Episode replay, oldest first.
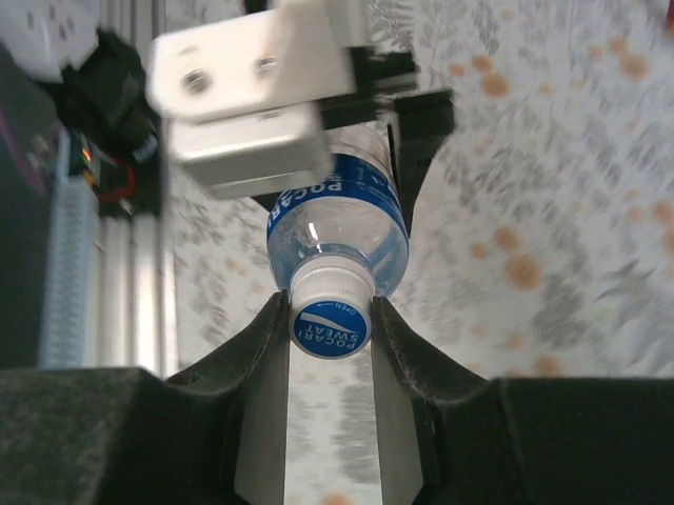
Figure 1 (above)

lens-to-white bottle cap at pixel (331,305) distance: 0.13 m
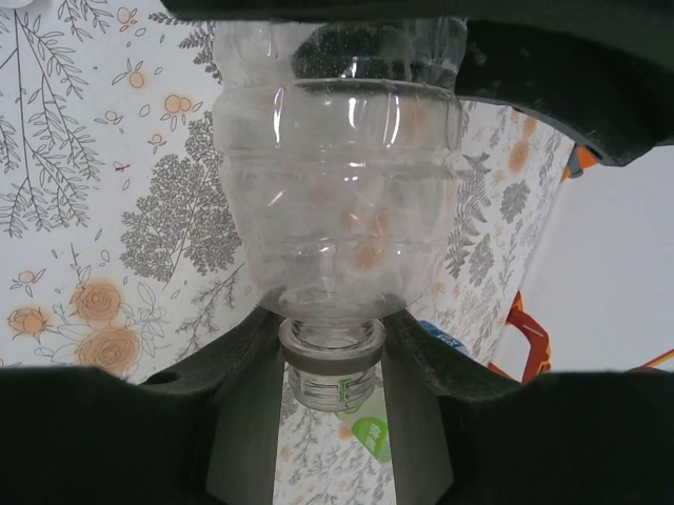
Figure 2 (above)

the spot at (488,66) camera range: 0.13 m
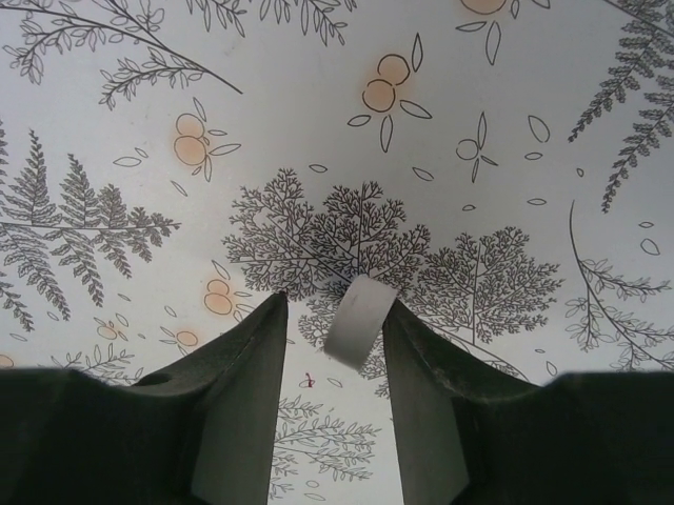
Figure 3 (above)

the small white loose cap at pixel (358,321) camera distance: 0.14 m
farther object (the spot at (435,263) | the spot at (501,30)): The spot at (435,263)
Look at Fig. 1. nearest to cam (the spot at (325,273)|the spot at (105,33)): The spot at (325,273)
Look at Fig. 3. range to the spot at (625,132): 0.12 m
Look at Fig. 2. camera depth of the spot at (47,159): 0.24 m
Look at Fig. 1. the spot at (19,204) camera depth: 0.47 m
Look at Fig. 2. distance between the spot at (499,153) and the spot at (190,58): 0.36 m
